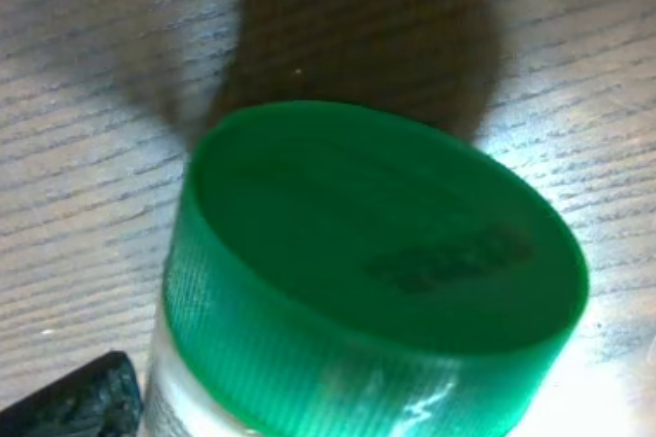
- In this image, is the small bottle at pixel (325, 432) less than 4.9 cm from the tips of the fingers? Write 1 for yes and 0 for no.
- 1
